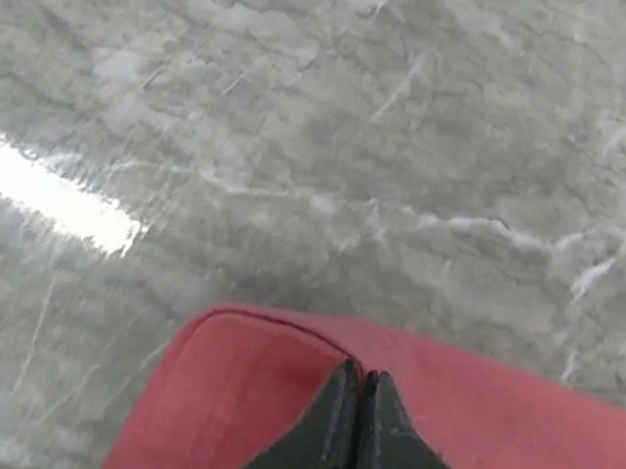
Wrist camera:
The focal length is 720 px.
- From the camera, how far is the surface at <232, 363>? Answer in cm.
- Its depth is about 20.4 centimeters.
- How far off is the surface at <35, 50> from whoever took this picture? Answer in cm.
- It's roughly 21.6 centimeters from the lens.
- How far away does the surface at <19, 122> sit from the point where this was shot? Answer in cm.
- It's about 21.4 centimeters away.
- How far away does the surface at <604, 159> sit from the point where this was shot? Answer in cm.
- 25.3 centimeters from the camera.
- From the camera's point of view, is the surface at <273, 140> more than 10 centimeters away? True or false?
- True.
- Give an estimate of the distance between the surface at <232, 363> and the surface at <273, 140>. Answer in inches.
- Looks like 2.8 inches.
